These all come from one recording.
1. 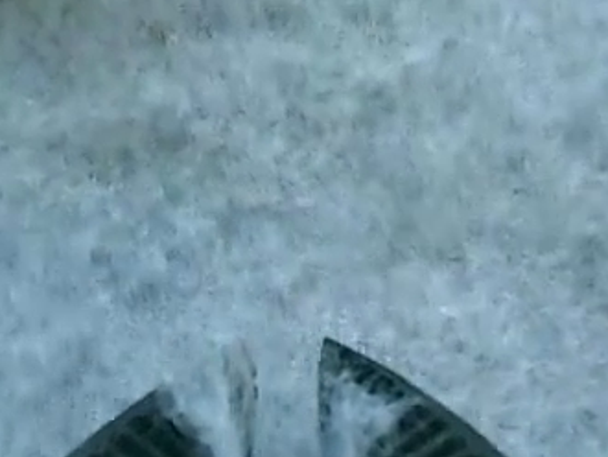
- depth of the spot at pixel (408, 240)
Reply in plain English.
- Close to 136 millimeters.
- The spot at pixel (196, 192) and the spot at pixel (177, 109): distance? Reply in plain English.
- Close to 15 millimeters.
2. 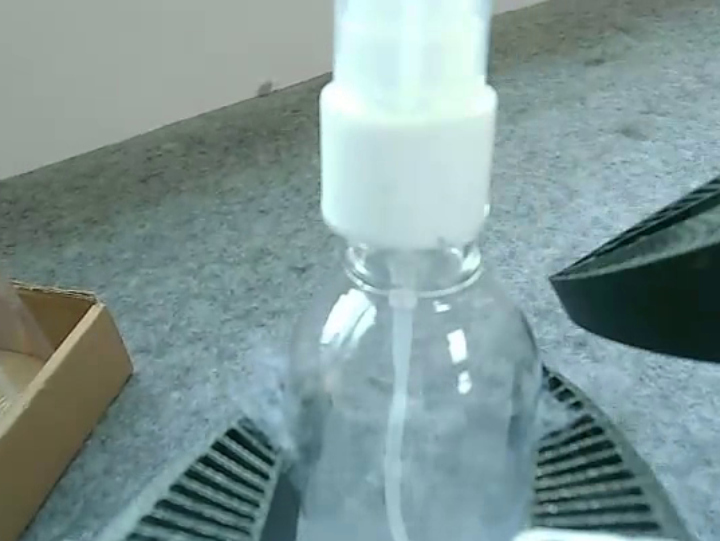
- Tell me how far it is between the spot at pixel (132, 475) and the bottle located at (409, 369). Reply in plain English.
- Roughly 175 millimeters in a straight line.
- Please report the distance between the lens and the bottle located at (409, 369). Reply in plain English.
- Roughly 94 millimeters from the viewpoint.
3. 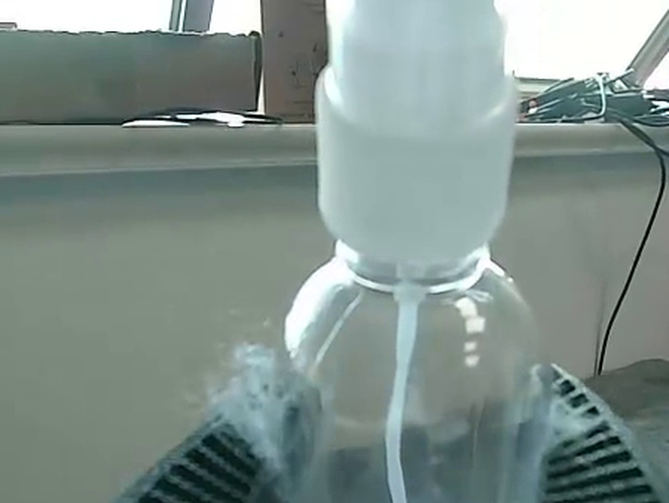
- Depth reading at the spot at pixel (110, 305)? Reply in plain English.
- Looks like 482 millimeters.
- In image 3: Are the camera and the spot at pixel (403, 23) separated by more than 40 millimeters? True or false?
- true
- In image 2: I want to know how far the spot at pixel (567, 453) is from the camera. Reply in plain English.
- Roughly 98 millimeters.
